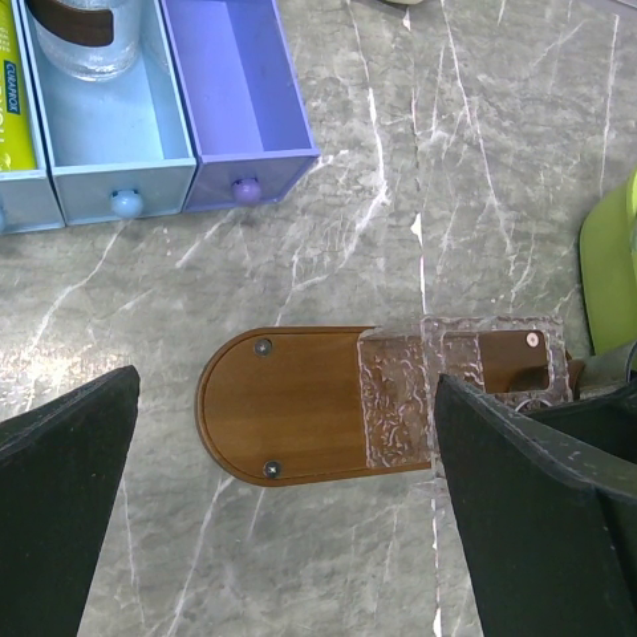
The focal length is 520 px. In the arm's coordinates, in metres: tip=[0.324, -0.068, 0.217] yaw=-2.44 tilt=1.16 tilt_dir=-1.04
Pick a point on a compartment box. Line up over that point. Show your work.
Compartment box: at (252, 142)
Going straight down, the gripper lands at: (184, 418)
Error right in the picture ≈ 0.033 m
Error up in the picture ≈ 0.200 m
Picture right, in the arm's axes = (cos(yaw), sin(yaw)) = (cos(-2.44), sin(-2.44)) = (-0.764, -0.645)
Picture up, in the arm's axes = (-sin(yaw), cos(yaw)) = (0.645, -0.764)
Move = error right × picture right + error up × picture up = 0.033 × (-0.764, -0.645) + 0.200 × (0.645, -0.764) = (0.104, -0.174) m
Goal = tip + move = (0.324, -0.068) + (0.104, -0.174) = (0.428, -0.242) m
Distance to move = √(0.104² + (-0.174)²) = 0.203 m
Lined up before moving (within 0.02 m)? 0.203 ≥ 0.02, so no
